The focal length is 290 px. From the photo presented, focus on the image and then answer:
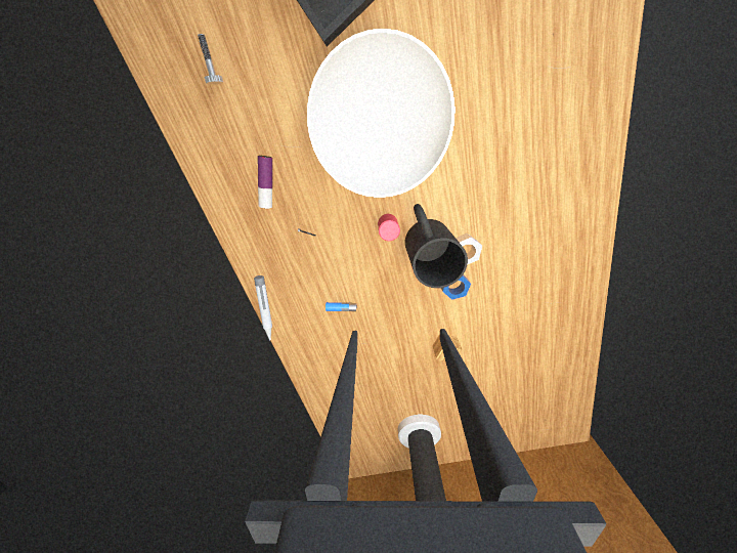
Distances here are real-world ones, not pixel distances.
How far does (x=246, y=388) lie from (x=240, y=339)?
309 millimetres

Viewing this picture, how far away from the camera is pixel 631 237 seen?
3.581 ft

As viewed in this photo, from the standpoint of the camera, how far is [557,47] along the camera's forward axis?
329mm

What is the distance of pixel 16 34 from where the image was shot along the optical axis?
2.678 feet

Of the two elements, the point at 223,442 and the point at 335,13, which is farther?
the point at 223,442

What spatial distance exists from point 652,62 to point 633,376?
1.33m

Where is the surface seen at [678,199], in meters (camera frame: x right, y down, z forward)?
(1.103, -0.275, 1.029)

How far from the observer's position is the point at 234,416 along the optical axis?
1.53 metres

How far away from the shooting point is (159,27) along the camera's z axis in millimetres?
319

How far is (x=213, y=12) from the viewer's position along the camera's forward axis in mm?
314

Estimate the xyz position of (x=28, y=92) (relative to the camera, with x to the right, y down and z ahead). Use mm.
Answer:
(-1036, -559, 879)

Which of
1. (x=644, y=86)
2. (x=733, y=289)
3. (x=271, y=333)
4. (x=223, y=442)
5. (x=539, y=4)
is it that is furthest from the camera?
(x=223, y=442)

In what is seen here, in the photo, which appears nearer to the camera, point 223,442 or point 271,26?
point 271,26

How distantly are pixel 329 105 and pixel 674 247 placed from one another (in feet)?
4.76

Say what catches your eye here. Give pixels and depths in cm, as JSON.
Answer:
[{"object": "cylinder", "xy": [388, 227], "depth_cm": 38.4}, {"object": "bowl", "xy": [381, 113], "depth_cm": 35.4}, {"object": "nut", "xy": [473, 250], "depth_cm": 42.8}, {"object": "mug", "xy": [436, 256], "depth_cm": 43.9}, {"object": "marker", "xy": [263, 304], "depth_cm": 46.4}, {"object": "battery", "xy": [264, 181], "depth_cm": 37.6}]

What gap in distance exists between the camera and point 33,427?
156.6cm

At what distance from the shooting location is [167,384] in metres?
1.43

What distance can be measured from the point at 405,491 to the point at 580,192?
68.3cm
